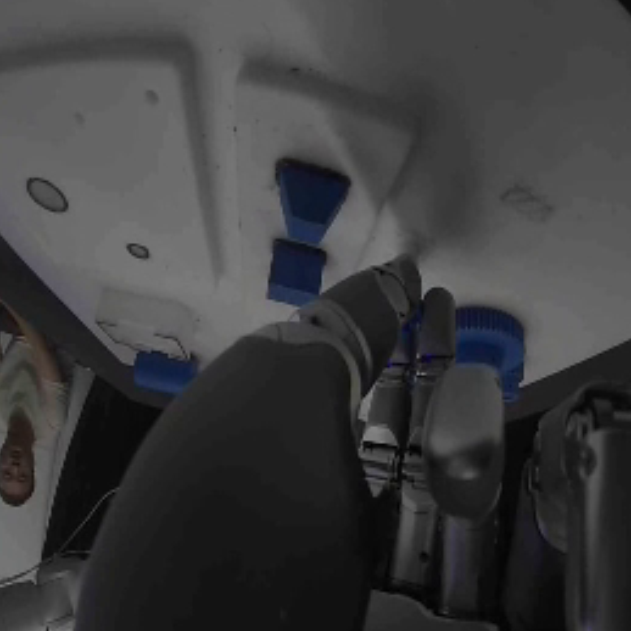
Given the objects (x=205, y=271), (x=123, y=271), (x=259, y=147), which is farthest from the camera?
(x=123, y=271)

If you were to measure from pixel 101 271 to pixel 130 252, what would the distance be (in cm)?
5.7

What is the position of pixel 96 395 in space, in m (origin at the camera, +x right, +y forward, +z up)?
(-1.005, 1.318, -0.255)

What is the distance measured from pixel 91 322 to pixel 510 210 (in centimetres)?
33.7

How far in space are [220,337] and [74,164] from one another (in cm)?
16.8

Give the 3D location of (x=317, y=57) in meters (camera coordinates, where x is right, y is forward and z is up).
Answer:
(0.000, 0.086, 0.059)

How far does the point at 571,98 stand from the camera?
7.4 cm

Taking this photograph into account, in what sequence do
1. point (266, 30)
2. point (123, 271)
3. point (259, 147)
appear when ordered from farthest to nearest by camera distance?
1. point (123, 271)
2. point (259, 147)
3. point (266, 30)

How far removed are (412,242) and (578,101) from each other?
7.9cm

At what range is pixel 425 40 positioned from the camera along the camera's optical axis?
0.251 feet

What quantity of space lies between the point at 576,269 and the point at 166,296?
239 millimetres

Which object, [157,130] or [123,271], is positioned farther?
[123,271]

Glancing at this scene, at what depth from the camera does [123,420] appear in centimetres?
132.9

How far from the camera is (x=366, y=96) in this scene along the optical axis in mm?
92

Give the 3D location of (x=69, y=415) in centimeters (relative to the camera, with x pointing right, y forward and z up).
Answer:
(-111.9, 124.3, -31.2)

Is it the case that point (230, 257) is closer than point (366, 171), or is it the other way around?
point (366, 171)

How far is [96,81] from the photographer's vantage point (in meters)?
0.085

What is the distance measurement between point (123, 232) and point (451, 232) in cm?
15.1

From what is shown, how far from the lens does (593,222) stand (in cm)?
10.2

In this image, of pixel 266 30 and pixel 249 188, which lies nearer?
pixel 266 30

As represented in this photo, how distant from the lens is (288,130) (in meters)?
0.097

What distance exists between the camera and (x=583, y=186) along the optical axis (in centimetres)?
9.3

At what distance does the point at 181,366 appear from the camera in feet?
0.986
